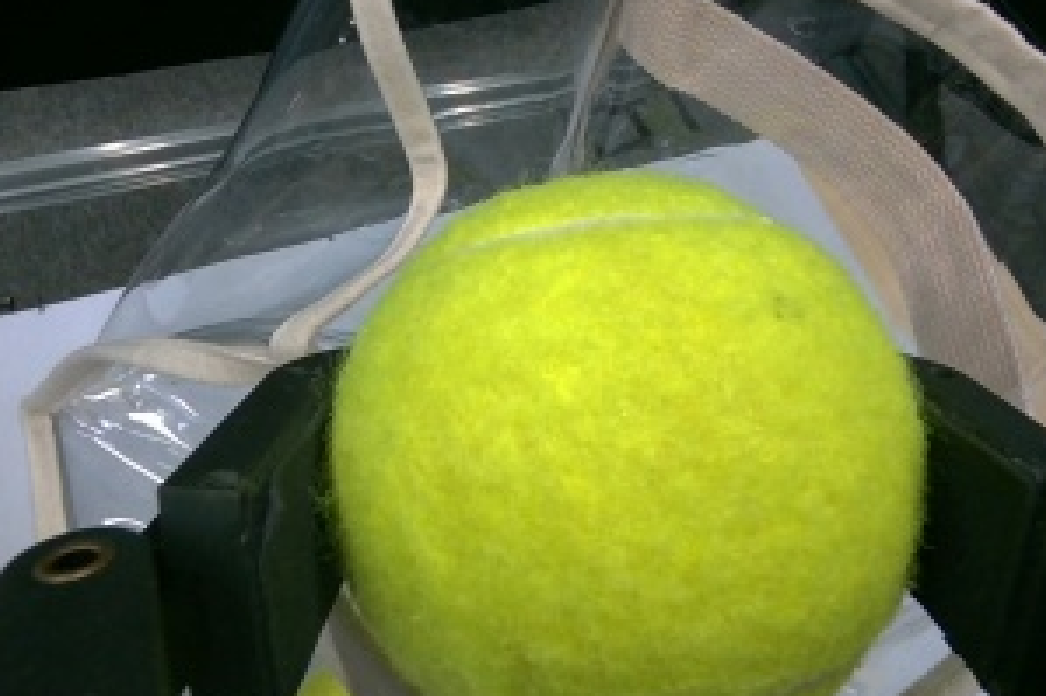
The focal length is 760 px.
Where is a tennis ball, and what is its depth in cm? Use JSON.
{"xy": [624, 438], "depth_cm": 6.6}
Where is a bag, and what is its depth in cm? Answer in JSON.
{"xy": [771, 64], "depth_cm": 20.6}
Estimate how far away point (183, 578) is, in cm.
6.8
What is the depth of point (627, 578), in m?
0.065
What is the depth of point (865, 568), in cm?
7.1
